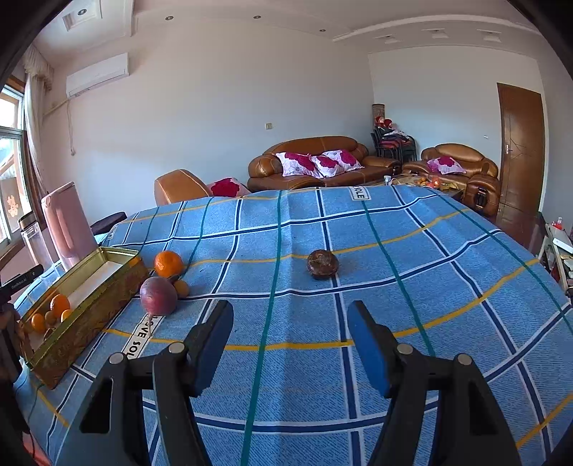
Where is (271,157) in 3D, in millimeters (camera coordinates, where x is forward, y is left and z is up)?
(2528, 207, 1084)

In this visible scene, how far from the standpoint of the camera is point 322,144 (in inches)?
114.64

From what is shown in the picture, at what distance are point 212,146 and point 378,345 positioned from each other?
2800 mm

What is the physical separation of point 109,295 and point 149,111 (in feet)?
8.48

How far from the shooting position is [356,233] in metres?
0.34

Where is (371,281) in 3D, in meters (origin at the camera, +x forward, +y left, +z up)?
(0.253, -0.101, -0.042)

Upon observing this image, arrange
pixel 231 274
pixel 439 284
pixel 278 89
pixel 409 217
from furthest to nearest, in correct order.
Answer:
1. pixel 278 89
2. pixel 409 217
3. pixel 231 274
4. pixel 439 284

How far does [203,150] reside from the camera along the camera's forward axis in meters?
2.33

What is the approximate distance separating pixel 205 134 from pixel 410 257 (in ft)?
8.83

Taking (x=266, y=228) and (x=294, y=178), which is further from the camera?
(x=294, y=178)

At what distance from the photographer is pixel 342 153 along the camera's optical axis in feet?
9.15

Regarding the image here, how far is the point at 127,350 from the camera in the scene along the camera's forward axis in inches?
7.40

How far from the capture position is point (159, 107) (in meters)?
1.81

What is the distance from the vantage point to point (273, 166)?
248.2cm

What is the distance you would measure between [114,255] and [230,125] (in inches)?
101.56

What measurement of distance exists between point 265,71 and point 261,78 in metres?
0.13

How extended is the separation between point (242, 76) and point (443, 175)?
9.721 feet

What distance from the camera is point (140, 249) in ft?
1.33

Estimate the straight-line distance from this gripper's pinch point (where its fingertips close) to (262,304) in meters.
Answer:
0.13

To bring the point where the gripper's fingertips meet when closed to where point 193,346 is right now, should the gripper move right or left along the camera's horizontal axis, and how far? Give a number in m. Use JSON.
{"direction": "left", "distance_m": 0.038}

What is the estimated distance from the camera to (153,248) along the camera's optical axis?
400 millimetres

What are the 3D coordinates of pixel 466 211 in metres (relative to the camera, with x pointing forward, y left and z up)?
(0.268, -0.288, 0.057)

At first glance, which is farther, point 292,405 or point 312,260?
point 312,260

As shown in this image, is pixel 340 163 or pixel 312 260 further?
pixel 340 163

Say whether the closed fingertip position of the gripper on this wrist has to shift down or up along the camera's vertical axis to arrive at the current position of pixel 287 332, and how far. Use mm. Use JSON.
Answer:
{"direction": "down", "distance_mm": 46}

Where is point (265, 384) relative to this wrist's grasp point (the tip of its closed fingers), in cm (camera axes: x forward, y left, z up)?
(2.7, 2.1, -7.7)

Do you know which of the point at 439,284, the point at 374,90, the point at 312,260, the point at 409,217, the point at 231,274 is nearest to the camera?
the point at 439,284
